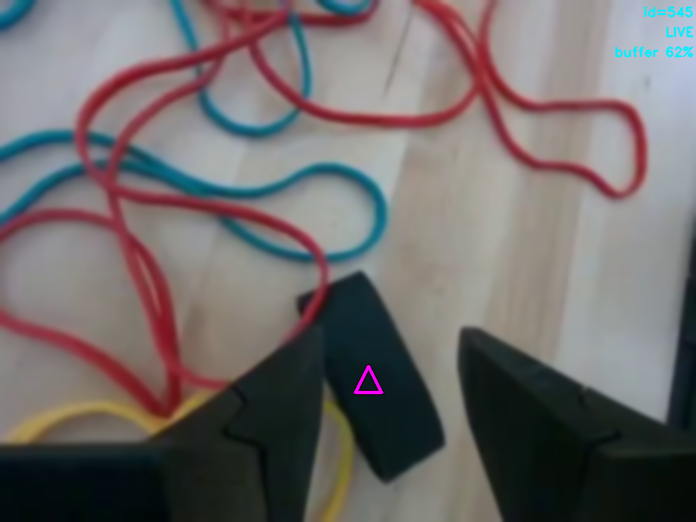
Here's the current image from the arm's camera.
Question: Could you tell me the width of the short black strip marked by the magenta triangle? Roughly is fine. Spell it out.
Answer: Two centimetres.

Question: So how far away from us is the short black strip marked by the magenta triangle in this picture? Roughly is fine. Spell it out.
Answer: Twelve centimetres.

